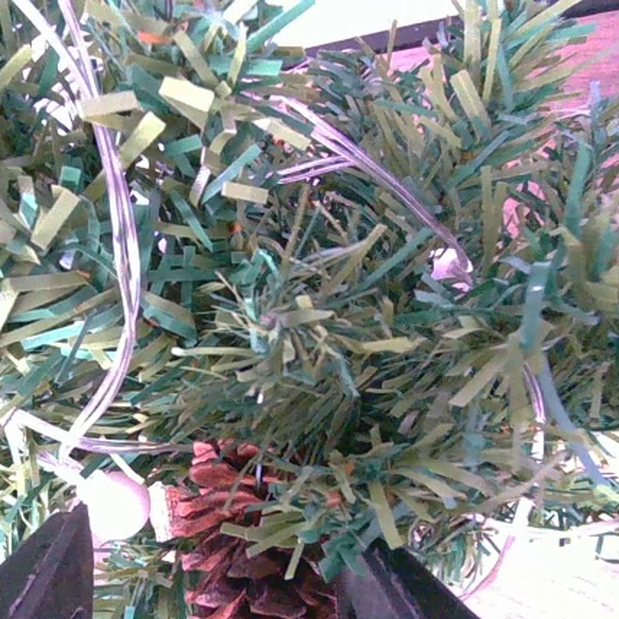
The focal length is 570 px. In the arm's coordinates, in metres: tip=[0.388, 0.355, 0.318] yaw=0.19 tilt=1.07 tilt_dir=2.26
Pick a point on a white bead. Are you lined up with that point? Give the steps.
White bead: at (113, 501)
Spot straight below the gripper: (605, 592)
Offset right in the picture ≈ -0.038 m
Offset up in the picture ≈ 0.012 m
Picture right, in the arm's axes = (cos(yaw), sin(yaw)) = (cos(0.19), sin(0.19)) = (0.982, 0.189)
Picture up, in the arm's axes = (-sin(yaw), cos(yaw)) = (-0.189, 0.982)
Move = offset right × picture right + offset up × picture up = -0.038 × (0.982, 0.189) + 0.012 × (-0.189, 0.982) = (-0.040, 0.005) m
New position = tip + move = (0.388, 0.355) + (-0.040, 0.005) = (0.348, 0.360) m
Distance to move = √((-0.040)² + 0.005²) = 0.040 m
Lined up (within 0.02 m)? 0.040 ≥ 0.02, so no
